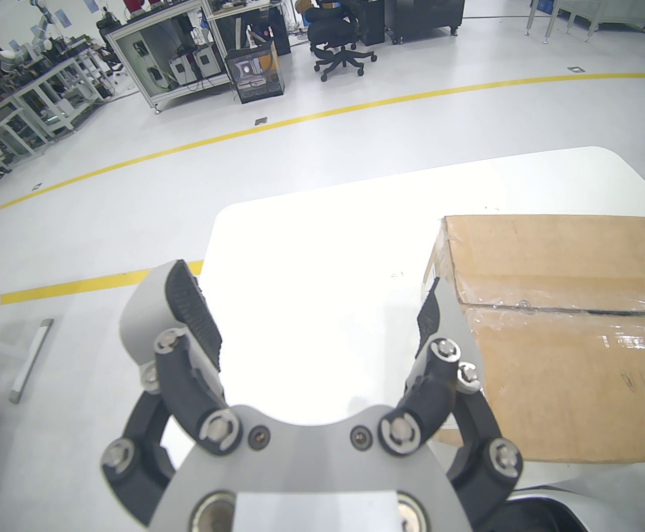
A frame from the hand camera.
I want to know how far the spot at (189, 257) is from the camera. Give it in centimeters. I'd estimate 142.6 centimeters.
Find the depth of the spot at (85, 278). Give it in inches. Its depth is about 58.7 inches.
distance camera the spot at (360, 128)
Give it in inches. 73.2 inches.
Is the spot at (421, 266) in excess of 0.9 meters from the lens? No
